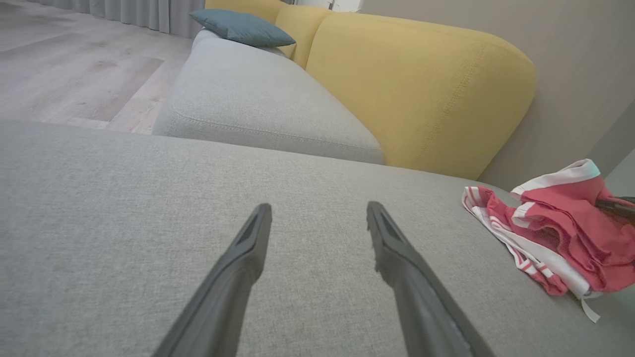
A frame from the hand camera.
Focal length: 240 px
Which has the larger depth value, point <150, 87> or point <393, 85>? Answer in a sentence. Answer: That would be point <150, 87>.
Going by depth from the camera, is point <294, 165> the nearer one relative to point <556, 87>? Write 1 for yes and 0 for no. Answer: 1
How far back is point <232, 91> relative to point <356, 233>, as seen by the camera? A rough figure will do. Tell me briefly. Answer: 32 centimeters farther.
